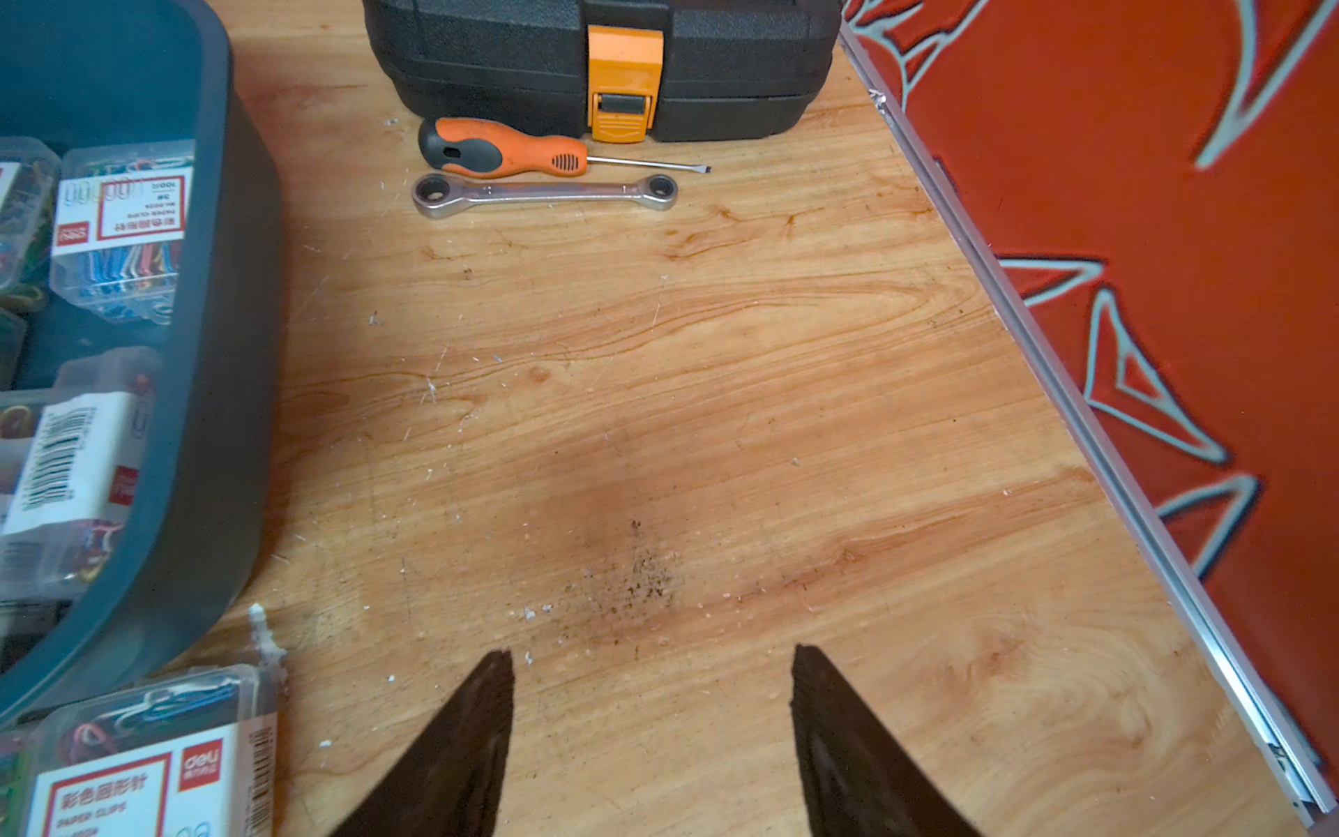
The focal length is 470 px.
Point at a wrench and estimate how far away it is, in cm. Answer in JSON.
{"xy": [443, 196], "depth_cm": 24.0}
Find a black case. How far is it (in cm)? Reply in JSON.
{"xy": [485, 59], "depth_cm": 22.5}
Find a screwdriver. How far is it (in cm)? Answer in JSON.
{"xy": [481, 149], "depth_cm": 23.8}
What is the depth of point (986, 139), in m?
0.35
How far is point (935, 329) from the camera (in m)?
0.26
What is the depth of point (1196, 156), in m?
0.25
